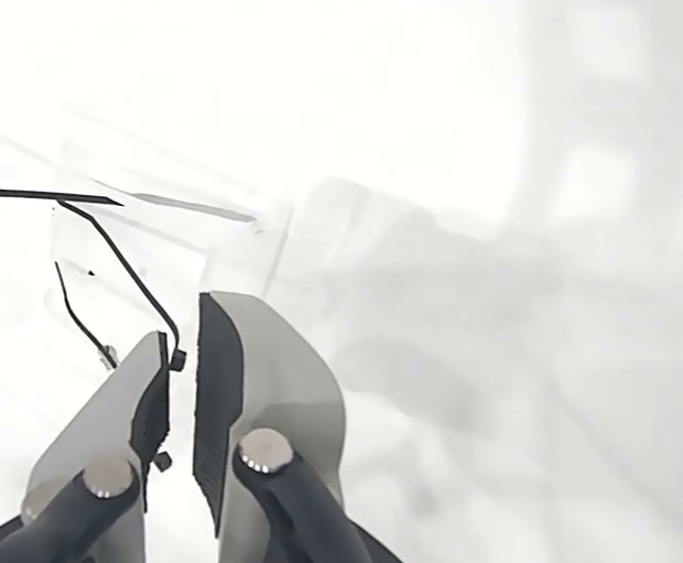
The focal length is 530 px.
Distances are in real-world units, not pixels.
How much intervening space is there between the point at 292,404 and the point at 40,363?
0.602ft

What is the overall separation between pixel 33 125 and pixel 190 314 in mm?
93

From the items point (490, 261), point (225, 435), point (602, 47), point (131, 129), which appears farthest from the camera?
point (131, 129)

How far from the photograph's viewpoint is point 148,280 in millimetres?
184

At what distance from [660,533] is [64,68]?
0.722 ft

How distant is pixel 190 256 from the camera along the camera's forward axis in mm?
174

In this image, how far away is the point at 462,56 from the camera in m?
0.131

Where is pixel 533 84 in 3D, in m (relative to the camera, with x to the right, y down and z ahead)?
(0.041, -0.042, 0.129)

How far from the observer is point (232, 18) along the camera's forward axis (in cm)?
14.4

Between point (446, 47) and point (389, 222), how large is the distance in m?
0.043

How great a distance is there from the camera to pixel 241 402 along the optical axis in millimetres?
94

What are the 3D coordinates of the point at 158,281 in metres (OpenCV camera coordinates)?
(-0.065, 0.002, 0.183)

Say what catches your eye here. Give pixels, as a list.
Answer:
- black zip tie (3, 194)

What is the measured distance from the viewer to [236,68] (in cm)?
14.8

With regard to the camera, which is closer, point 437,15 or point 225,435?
point 225,435

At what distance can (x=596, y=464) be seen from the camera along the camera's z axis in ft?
0.497

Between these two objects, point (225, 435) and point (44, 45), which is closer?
point (225, 435)

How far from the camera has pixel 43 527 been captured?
6.6 cm
